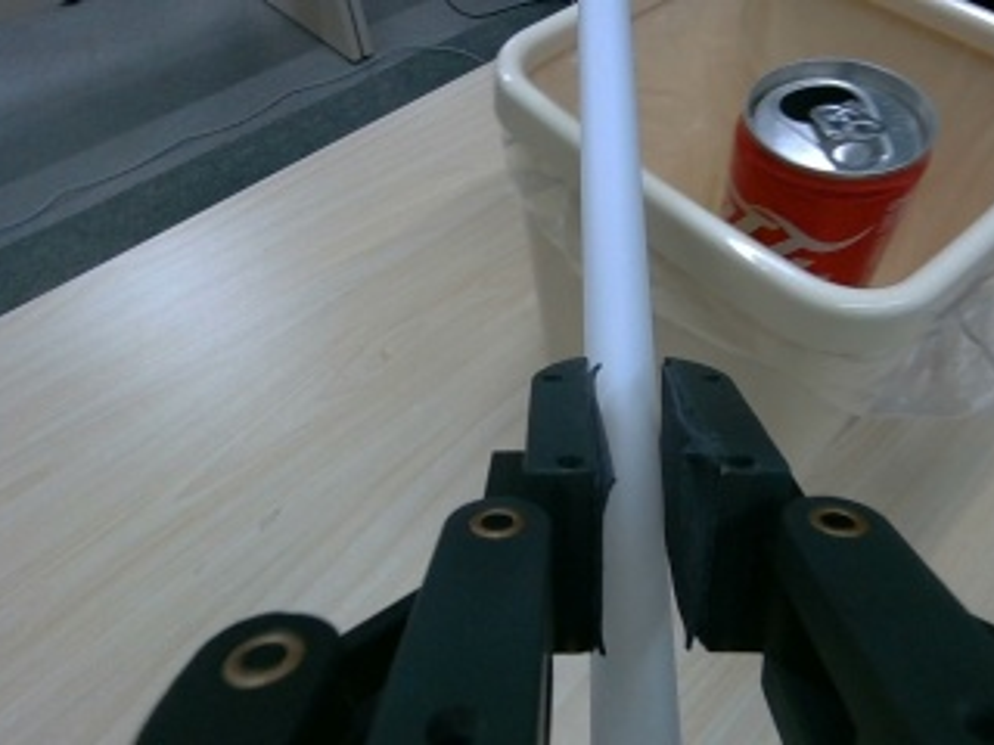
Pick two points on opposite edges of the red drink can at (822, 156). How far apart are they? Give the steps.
Real span ≈ 5.2 cm
Opposite edges: (743, 117), (905, 198)
Span in the image = √((905 − 743)² + (198 − 117)²) = 181 px
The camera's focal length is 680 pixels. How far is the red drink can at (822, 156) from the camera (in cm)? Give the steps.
Distance = focal length × real span / span in the image = 680 × 5.2 / 181 = 19.5 cm
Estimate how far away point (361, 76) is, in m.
1.576
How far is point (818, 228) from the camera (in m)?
0.199
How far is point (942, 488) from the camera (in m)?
0.294
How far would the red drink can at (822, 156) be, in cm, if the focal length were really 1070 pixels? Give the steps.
Distance = focal length × real span / span in the image = 1070 × 5.2 / 181 = 30.7 cm
